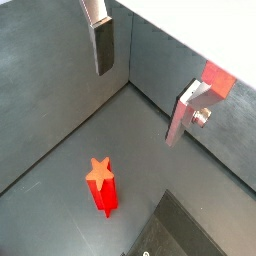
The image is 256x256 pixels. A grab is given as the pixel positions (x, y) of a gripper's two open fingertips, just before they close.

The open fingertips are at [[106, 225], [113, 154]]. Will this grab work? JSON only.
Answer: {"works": true}

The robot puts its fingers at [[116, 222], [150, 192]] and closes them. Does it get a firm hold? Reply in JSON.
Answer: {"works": false, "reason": "misses"}

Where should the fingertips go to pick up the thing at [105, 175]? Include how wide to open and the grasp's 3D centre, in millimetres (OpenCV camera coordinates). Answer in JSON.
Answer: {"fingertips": [[82, 195], [120, 177]], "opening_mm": 55, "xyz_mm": [-32, 60, 218]}

